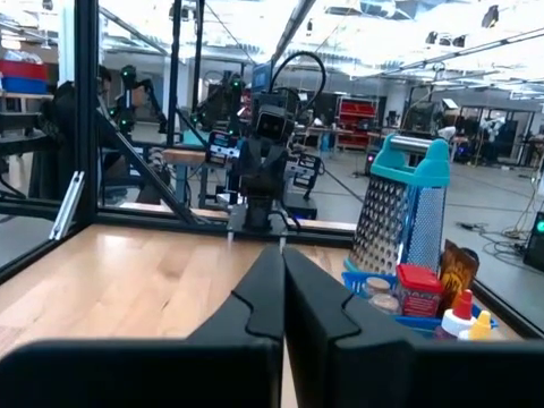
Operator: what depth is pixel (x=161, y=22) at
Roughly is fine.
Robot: About 393 cm.
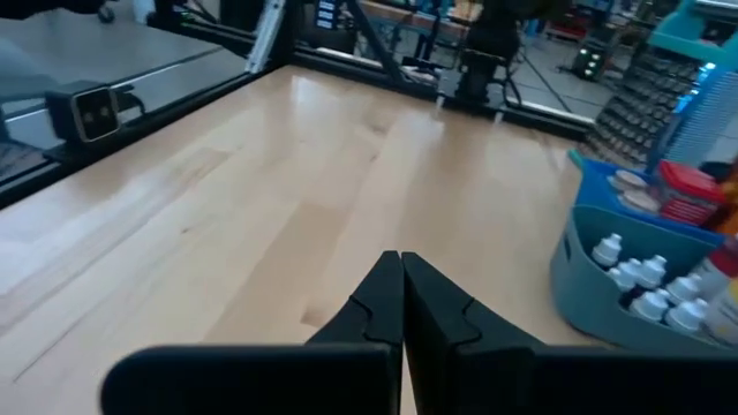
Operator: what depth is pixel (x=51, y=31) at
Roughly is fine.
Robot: About 300 cm.
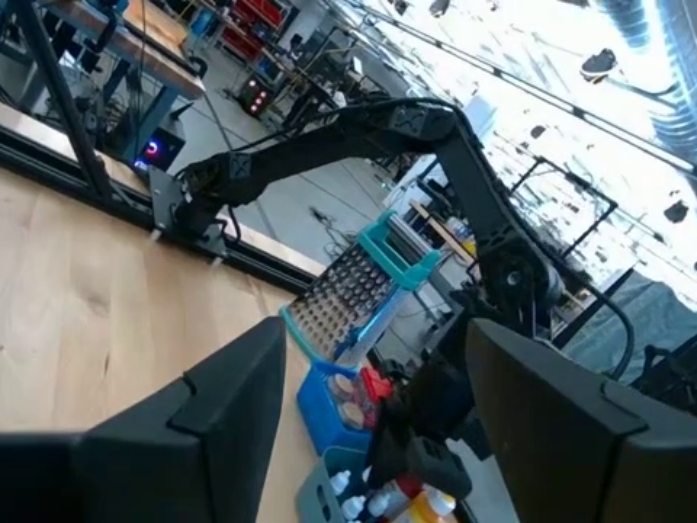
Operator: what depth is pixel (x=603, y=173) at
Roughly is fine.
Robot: About 448 cm.
